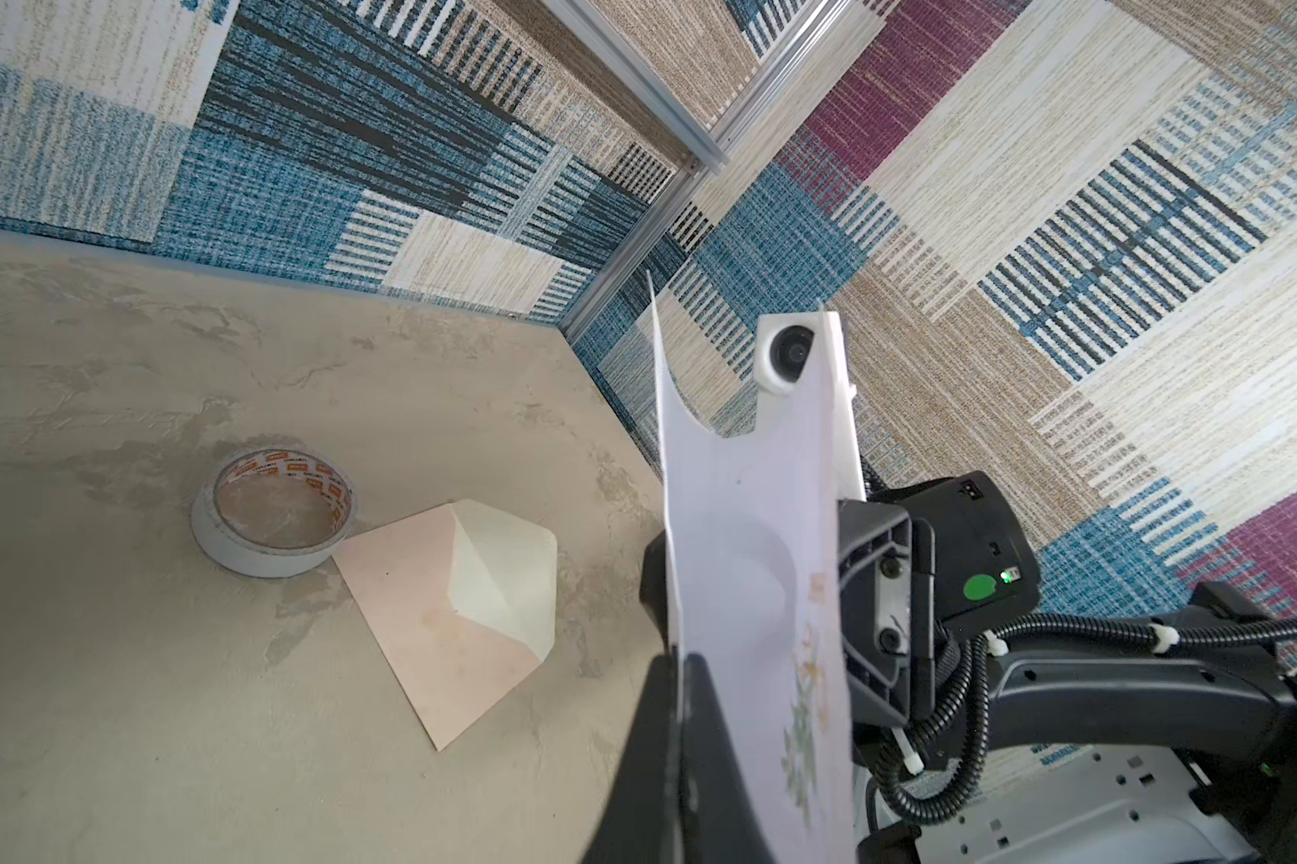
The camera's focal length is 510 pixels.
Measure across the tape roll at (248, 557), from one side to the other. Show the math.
Real span ≈ 9.2 cm
Edges: (273, 449), (273, 577)
Apparent span = 577 - 449 = 128 px
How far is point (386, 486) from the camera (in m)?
0.456
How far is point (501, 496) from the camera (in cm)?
54.4
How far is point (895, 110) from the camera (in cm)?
70.8
